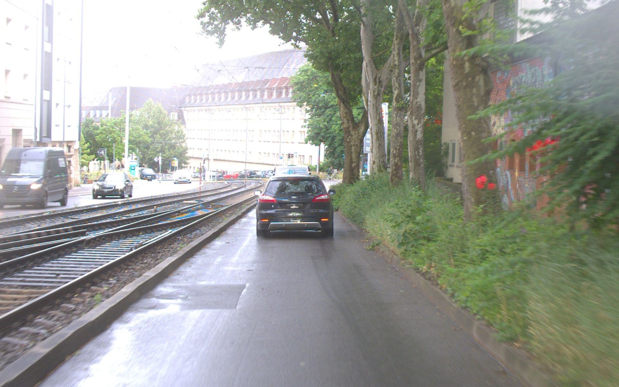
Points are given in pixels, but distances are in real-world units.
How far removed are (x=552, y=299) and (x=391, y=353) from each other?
5.45 ft

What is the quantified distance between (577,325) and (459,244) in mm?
6532

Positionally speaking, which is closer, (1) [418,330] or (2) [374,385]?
(2) [374,385]

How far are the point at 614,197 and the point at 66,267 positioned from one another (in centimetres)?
1106

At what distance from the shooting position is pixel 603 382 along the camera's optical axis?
6.57m

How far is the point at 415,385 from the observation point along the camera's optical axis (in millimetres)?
7640

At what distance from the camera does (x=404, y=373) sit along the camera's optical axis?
8104mm

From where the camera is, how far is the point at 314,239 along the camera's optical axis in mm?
24614

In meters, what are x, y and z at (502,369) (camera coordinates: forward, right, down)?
(8.21, 1.42, 1.29)

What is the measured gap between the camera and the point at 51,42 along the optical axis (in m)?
69.7

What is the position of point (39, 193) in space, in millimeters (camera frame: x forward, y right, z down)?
(45294, -11030, 5)

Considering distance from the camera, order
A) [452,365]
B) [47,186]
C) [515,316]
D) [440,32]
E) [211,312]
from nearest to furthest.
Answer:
1. [452,365]
2. [515,316]
3. [211,312]
4. [440,32]
5. [47,186]

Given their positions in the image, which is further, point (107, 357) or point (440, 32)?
point (440, 32)

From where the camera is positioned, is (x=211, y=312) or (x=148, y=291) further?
(x=148, y=291)

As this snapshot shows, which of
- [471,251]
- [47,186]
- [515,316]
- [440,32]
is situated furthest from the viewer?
[47,186]

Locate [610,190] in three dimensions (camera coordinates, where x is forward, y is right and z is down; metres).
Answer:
(9.23, 2.50, -0.03)

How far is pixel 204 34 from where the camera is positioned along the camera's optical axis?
59828mm

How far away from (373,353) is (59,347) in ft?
8.03

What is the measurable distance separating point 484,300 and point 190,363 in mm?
3652

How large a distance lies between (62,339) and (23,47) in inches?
2272

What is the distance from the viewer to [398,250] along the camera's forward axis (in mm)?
19040

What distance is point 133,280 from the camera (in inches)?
565

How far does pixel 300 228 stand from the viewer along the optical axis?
25.6 meters
